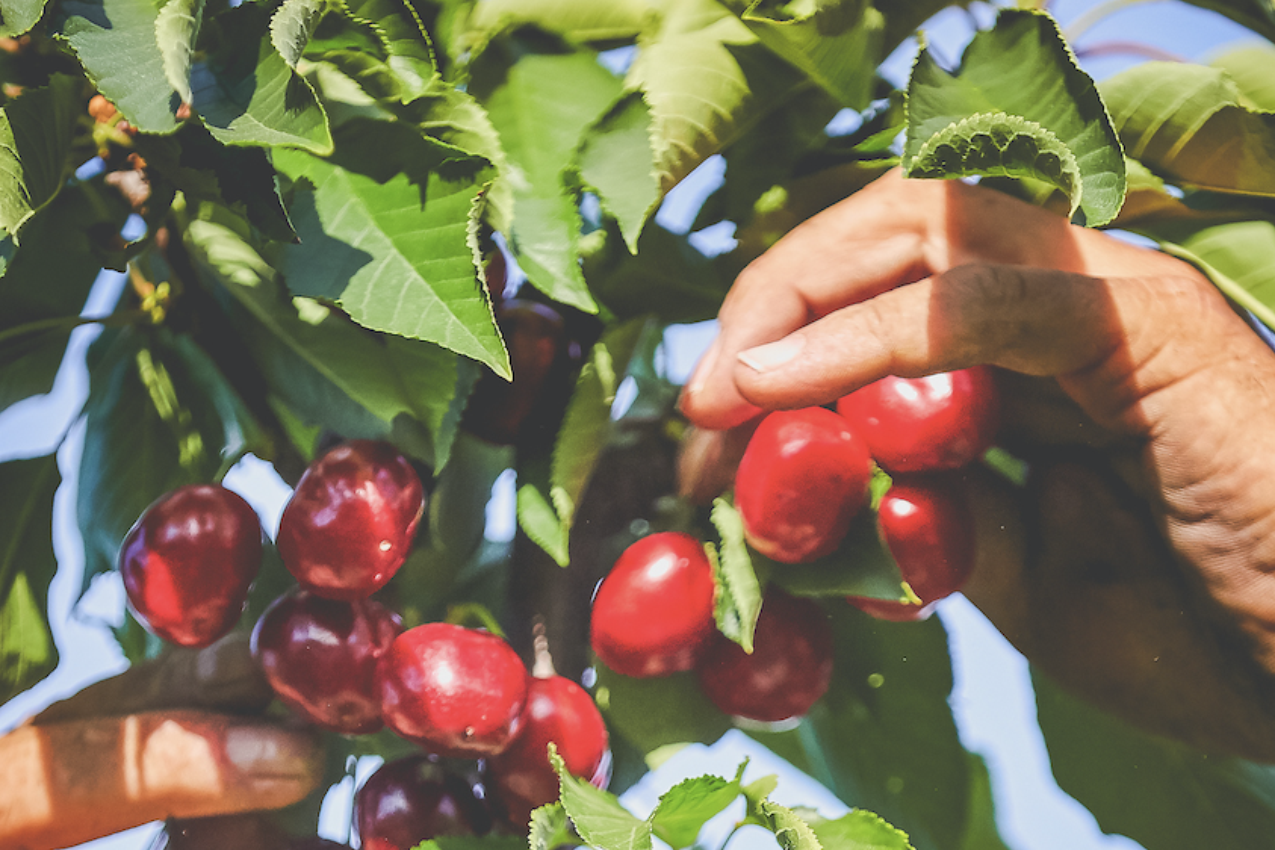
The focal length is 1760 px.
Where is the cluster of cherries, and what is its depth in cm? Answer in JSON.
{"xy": [360, 669], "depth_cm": 29.8}
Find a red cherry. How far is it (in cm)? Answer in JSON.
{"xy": [926, 419], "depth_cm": 29.3}
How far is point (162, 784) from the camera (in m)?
0.31
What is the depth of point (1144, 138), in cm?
30.1
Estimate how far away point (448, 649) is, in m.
0.29
